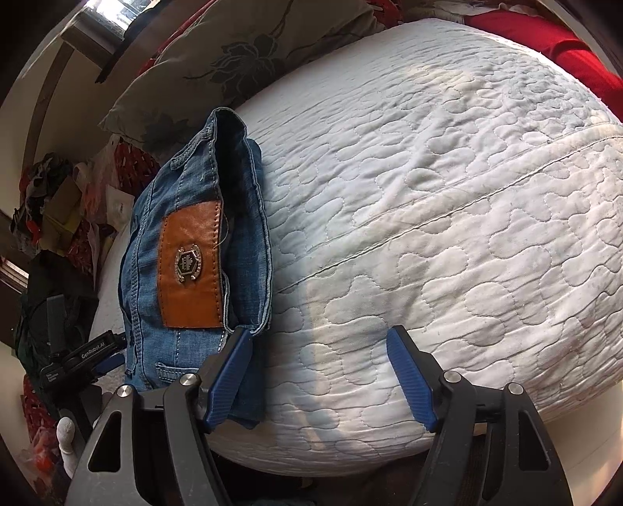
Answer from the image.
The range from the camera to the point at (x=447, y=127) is 12.7 centimetres.
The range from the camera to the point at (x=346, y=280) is 13.1 centimetres.
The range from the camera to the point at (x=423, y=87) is 15.3 centimetres.
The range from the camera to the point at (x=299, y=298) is 14.2 centimetres.
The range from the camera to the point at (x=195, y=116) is 41.4 centimetres.
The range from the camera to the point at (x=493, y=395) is 5.8 centimetres.
